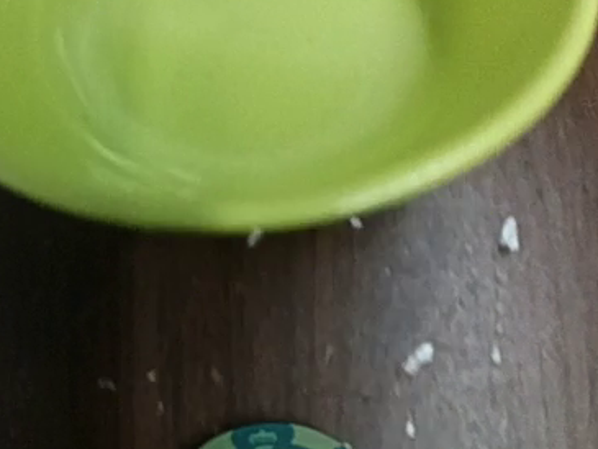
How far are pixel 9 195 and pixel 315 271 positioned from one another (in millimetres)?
69

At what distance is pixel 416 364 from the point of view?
103 mm

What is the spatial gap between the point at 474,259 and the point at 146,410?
0.236ft

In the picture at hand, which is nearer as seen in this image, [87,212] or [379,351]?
[87,212]

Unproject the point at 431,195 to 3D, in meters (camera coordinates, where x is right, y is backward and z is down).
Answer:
(0.028, -0.112, -0.006)

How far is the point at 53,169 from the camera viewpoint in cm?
6.2

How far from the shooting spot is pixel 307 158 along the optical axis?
0.10 m

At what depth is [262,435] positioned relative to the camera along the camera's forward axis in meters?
0.09

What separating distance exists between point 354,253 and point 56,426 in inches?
2.73

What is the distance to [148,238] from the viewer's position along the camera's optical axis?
0.11m

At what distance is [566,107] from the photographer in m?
0.12

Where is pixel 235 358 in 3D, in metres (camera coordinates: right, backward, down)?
(-0.012, -0.103, 0.025)

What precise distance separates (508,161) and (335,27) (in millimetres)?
47

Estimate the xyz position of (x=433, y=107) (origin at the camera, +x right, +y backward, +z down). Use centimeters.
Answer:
(2.3, -9.2, -2.0)

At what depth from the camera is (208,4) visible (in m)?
0.11

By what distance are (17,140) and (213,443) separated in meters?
0.06

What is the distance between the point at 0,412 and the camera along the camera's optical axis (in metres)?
0.10

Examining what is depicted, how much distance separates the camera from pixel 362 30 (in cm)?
11.1

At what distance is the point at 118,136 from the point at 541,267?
0.09 metres

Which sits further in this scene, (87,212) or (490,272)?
(490,272)
